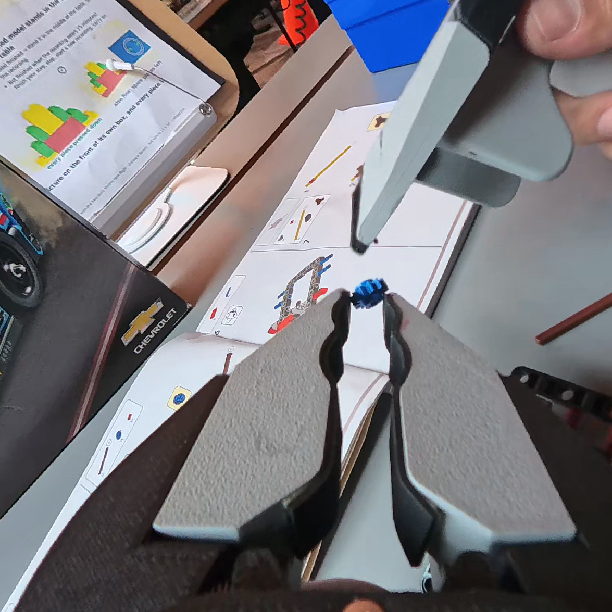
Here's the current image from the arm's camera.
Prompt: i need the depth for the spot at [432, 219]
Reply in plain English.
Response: Measured from the camera, the spot at [432, 219] is 10.0 inches away.

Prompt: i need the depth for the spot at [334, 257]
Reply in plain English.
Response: Measured from the camera, the spot at [334, 257] is 11.4 inches away.

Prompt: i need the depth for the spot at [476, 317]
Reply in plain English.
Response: Measured from the camera, the spot at [476, 317] is 7.8 inches away.

